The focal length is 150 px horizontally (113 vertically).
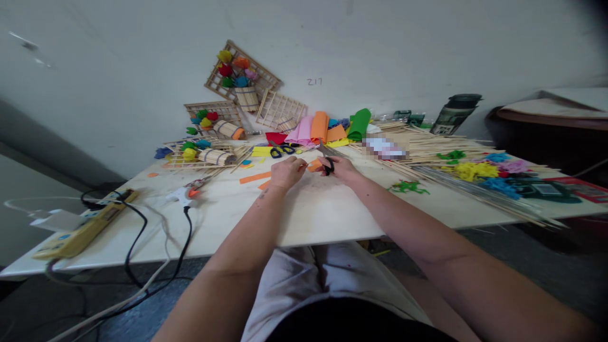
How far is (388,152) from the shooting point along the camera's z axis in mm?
468

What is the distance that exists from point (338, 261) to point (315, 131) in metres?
0.572

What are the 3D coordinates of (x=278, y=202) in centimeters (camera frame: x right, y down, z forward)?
(-4.1, 8.9, 30.2)

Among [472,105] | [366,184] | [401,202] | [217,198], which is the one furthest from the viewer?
[472,105]

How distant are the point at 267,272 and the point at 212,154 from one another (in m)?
0.466

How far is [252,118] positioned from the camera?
72.1 cm

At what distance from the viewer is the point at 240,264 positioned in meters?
0.207

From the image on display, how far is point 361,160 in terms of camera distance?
47.6 centimetres

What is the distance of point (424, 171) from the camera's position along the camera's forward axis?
15.59 inches

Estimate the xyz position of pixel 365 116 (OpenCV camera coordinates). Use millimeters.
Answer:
(287, -305, 640)

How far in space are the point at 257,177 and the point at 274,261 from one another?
0.972ft

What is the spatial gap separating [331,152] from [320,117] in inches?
10.24

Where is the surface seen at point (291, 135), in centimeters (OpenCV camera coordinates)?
(-3.1, -18.9, 61.8)

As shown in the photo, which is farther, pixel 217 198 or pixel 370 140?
pixel 370 140

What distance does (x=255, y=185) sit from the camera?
429 millimetres

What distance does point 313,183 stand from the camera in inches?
16.14

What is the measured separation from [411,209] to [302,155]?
1.241ft

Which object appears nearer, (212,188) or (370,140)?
(212,188)

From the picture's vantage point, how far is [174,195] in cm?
39.2

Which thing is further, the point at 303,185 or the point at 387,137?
the point at 387,137

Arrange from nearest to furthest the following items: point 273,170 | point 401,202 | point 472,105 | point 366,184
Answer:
point 401,202 < point 366,184 < point 273,170 < point 472,105

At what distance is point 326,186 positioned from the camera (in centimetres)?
39.8

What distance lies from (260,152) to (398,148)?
0.475m
